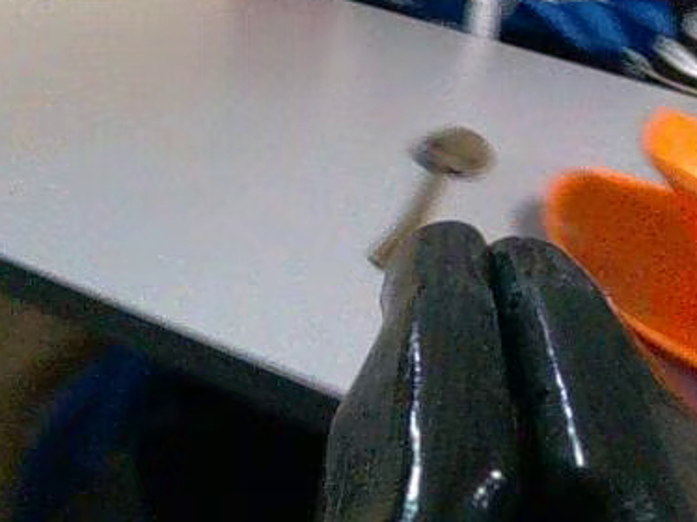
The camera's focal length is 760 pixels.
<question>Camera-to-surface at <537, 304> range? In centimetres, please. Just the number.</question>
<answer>7.3</answer>
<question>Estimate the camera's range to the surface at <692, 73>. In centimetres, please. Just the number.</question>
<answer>87.1</answer>
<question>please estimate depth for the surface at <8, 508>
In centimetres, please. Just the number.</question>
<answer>94.4</answer>
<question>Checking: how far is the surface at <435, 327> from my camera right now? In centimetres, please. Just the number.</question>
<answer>6.9</answer>
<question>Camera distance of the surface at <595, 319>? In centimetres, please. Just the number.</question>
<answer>7.1</answer>
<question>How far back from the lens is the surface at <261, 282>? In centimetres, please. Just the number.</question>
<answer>29.2</answer>
